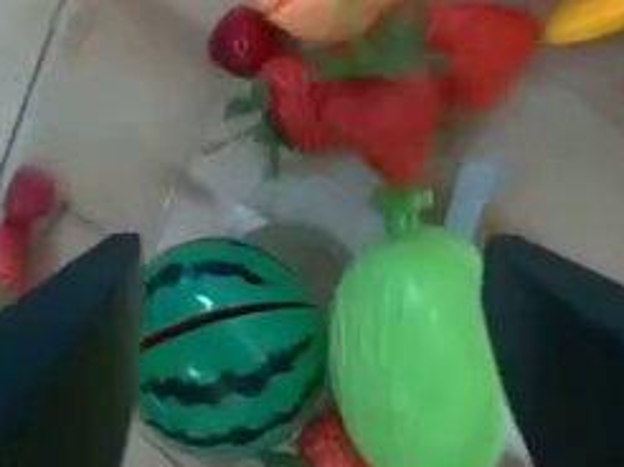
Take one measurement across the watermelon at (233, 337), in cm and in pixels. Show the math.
True size ≈ 5.8 cm
Opposite edges: (233, 239), (233, 450)
Apparent size = 450 - 239 = 211 px
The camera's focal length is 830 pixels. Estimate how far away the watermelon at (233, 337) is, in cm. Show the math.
Depth = focal length · true size / apparent size = 830 · 5.8 / 211 = 22.8 cm
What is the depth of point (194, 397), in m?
0.22
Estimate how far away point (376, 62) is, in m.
0.24
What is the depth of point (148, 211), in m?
0.29
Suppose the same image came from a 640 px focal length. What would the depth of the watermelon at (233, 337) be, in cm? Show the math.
Depth = focal length · true size / apparent size = 640 · 5.8 / 211 = 17.6 cm
